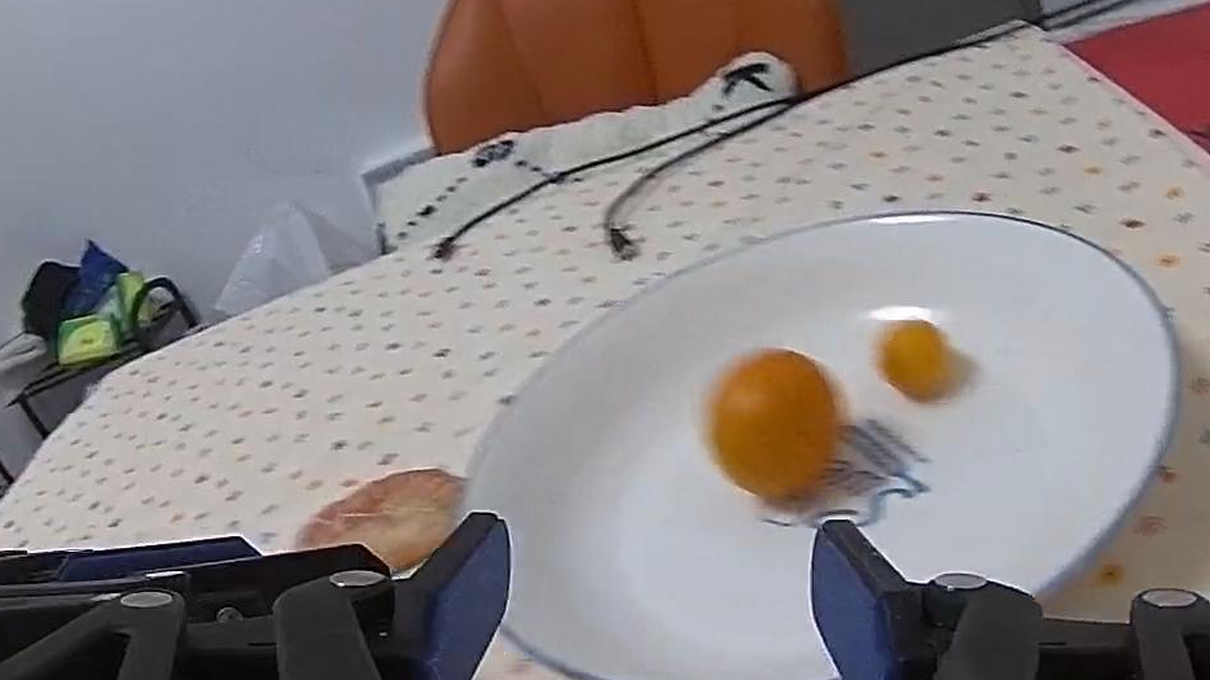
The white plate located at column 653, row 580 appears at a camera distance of 276mm.
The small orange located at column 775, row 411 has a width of 38mm.
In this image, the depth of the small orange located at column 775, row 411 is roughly 268mm.
